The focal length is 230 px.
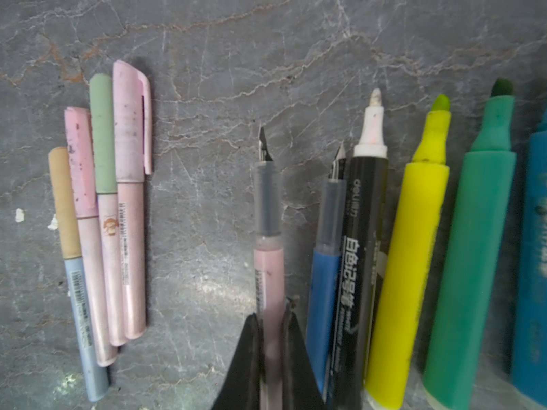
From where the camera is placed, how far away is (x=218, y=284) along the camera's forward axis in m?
0.124

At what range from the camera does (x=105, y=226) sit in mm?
122

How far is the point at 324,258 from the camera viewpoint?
0.103 meters

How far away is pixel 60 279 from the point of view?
14.6cm

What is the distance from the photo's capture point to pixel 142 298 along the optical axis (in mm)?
127

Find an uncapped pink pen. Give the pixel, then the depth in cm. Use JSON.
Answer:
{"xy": [268, 255], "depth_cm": 8.5}

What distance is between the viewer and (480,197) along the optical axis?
8.6cm

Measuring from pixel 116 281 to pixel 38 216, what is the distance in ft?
0.248

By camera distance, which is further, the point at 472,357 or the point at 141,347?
the point at 141,347

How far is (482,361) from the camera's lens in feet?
0.334

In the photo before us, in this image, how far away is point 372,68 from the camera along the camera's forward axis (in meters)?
0.102

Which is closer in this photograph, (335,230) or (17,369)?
(335,230)

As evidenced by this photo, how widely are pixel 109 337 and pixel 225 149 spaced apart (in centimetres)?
11.8

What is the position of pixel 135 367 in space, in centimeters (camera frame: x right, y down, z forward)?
(-8.1, 8.9, 13.9)

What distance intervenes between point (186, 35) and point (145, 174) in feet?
0.237

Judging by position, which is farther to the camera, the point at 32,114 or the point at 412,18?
the point at 32,114

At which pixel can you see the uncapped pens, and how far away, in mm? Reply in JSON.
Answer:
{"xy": [423, 248], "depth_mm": 90}

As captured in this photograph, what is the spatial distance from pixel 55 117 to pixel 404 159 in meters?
0.197

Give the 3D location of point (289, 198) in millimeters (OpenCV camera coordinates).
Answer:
(8, -3, 113)
